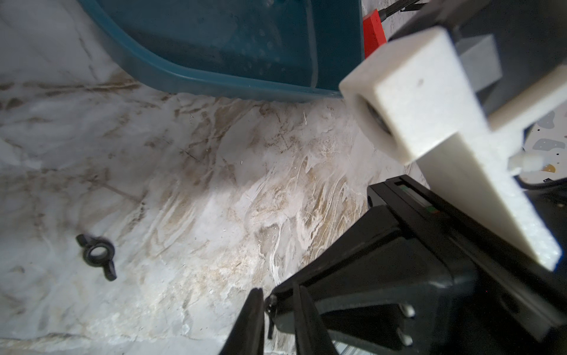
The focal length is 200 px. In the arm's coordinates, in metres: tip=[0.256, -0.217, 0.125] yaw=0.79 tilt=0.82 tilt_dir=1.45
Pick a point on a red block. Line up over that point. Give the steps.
Red block: pixel (375, 37)
Going straight down, the gripper lands at: (201, 244)
Gap right in the picture ≈ 0.256 m
Gap up in the picture ≈ 0.265 m
Picture right, in the arm's axes = (cos(yaw), sin(yaw)) = (cos(0.79), sin(0.79)) = (0.704, 0.710)
Picture up, in the arm's axes = (-sin(yaw), cos(yaw)) = (-0.710, 0.704)
Move = gap right × picture right + gap up × picture up = 0.256 × (0.704, 0.710) + 0.265 × (-0.710, 0.704) = (-0.008, 0.368) m
New position = tip + move = (0.256, -0.217) + (-0.008, 0.368) = (0.248, 0.151) m
Length of the move = √((-0.008)² + 0.368²) = 0.368 m
Already lined up (within 0.02 m)? 0.368 ≥ 0.02, so no
